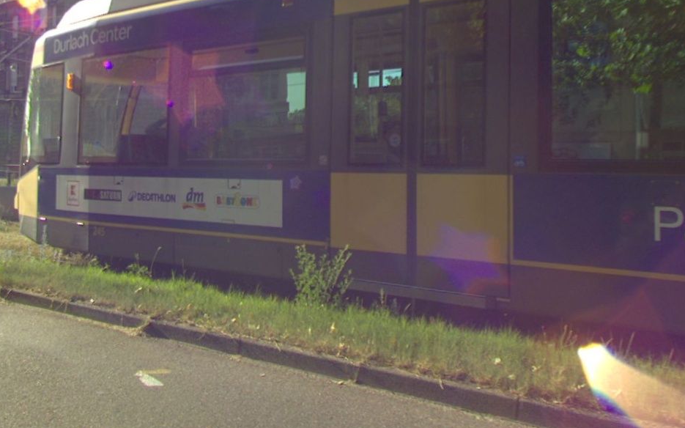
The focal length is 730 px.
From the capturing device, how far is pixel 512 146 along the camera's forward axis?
549 cm

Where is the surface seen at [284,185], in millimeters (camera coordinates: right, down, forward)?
(-524, -252, 6543)

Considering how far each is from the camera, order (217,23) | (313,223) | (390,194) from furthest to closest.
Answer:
(217,23) → (313,223) → (390,194)

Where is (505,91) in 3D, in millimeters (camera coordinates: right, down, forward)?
(1194, -899, 5646)

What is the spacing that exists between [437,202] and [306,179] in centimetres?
121

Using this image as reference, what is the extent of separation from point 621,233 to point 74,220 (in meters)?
5.80

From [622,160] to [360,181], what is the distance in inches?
77.6

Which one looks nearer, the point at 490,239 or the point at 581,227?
the point at 581,227

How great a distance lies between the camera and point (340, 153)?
6219mm

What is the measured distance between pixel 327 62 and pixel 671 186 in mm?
3436

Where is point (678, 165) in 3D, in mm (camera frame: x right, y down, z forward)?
(2051, -315, 4906)

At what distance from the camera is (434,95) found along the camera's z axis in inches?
228

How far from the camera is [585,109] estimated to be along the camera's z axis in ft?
17.2

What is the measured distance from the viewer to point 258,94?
22.1 feet

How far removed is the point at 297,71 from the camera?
21.8 ft

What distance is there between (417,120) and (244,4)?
2.11 meters

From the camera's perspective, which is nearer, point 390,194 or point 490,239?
point 490,239

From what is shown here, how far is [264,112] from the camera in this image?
6.64 m

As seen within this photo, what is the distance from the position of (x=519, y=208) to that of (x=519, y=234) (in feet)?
0.58

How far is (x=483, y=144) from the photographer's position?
18.3 ft

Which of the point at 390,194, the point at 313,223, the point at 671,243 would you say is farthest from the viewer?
the point at 313,223

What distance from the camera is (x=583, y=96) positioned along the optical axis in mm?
5164
